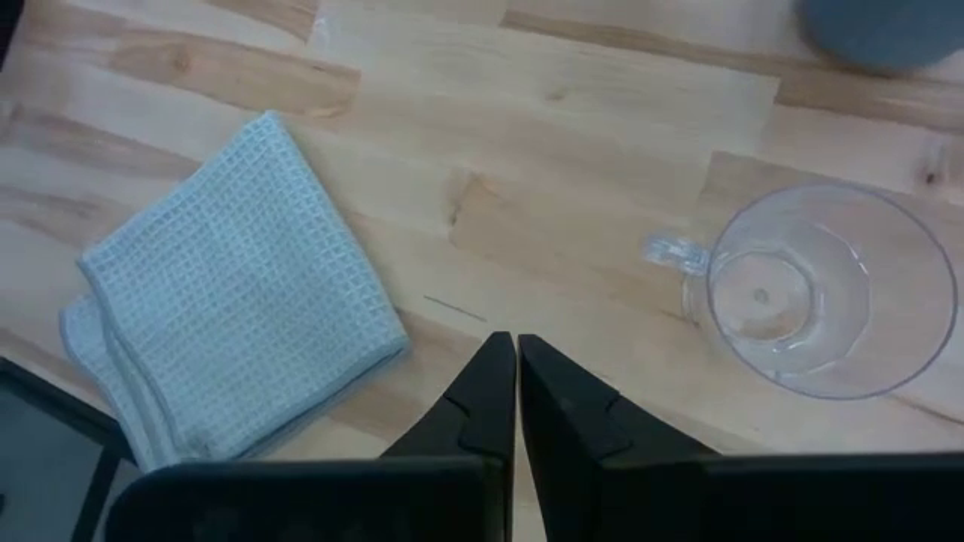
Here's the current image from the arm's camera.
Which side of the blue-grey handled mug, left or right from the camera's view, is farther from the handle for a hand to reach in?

right

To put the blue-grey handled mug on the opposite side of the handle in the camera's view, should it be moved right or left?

left

